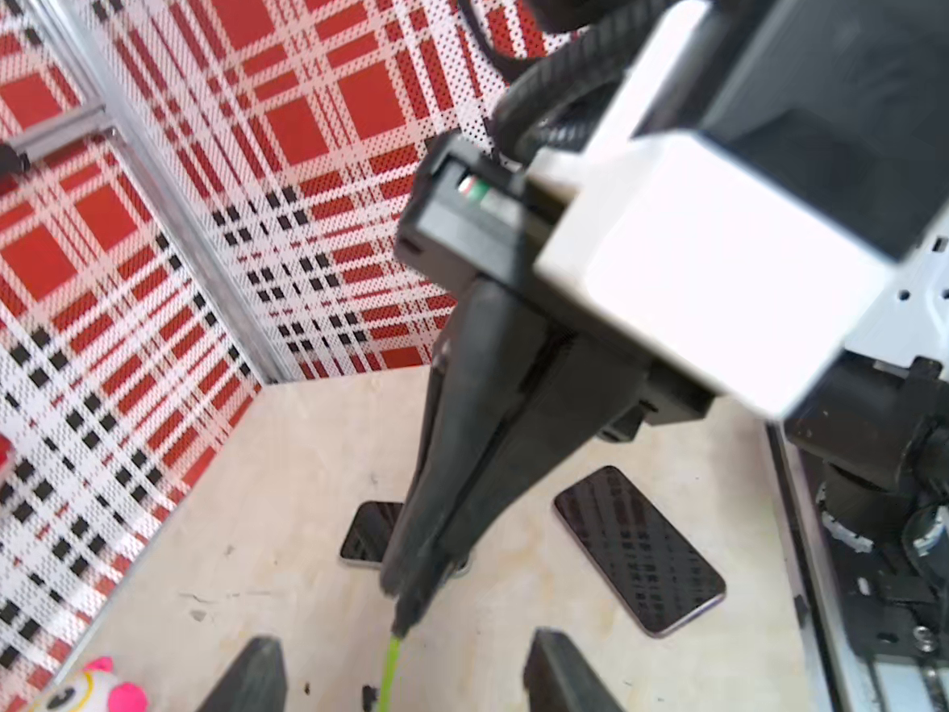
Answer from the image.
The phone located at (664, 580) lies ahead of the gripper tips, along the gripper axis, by 24 cm.
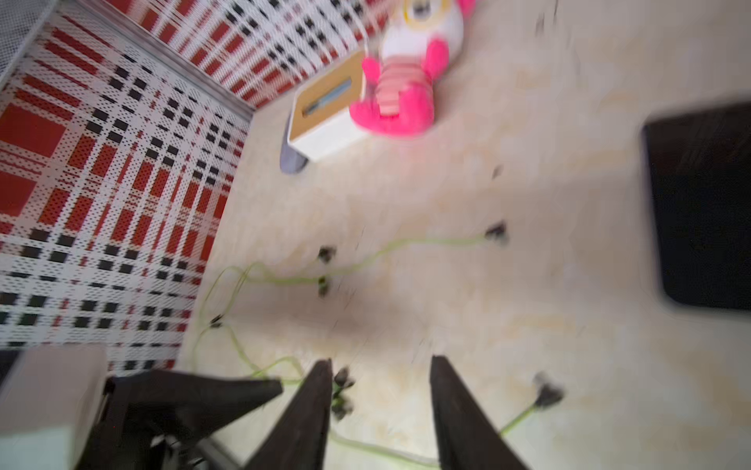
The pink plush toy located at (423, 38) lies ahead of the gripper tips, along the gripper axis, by 34 cm.
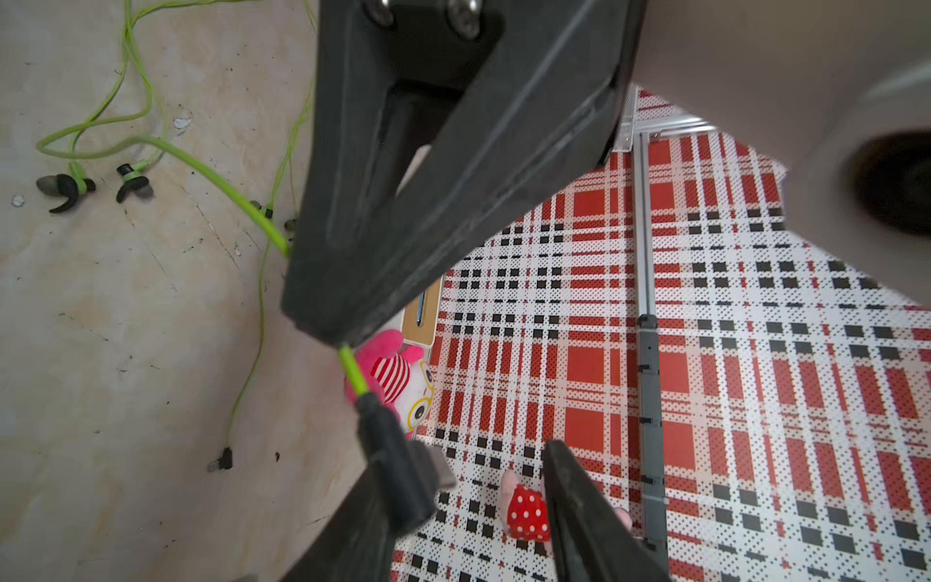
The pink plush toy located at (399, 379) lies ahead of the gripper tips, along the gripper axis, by 34 cm.
